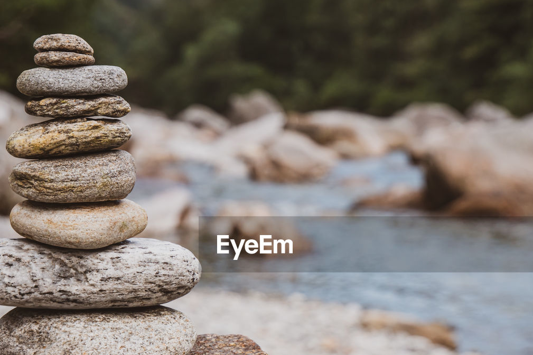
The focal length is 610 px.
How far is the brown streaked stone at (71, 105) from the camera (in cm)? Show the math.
Opposite edges: (24, 106), (130, 105)
Real size ≈ 39.3 cm
Apparent size = sqrt((130 - 24)^2 + (106 - 105)^2) = 106 px
Depth = focal length * real size / apparent size = 610 * 39.3 / 106 = 226.2 cm
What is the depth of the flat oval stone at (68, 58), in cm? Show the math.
Opposite edges: (34, 58), (94, 58)
Real size ≈ 22.2 cm
Apparent size = 94 - 34 = 60 px
Depth = focal length * real size / apparent size = 610 * 22.2 / 60 = 225.7 cm
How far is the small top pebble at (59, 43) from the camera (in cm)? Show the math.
Opposite edges: (33, 44), (91, 47)
Real size ≈ 21.4 cm
Apparent size = sqrt((91 - 33)^2 + (47 - 44)^2) = 58 px
Depth = focal length * real size / apparent size = 610 * 21.4 / 58 = 225.1 cm
